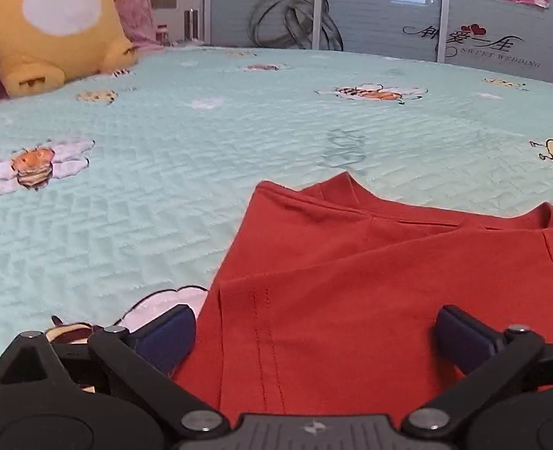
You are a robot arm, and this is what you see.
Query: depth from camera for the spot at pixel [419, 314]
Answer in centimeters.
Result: Roughly 15.3 cm from the viewpoint.
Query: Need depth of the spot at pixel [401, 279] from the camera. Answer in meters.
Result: Roughly 0.169 m.
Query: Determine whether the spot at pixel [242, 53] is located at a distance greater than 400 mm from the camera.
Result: Yes.
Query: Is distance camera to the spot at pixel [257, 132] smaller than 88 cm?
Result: Yes.
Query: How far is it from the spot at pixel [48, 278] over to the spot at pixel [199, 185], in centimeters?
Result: ~13.2 cm
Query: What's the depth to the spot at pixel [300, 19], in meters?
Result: Around 1.854 m.
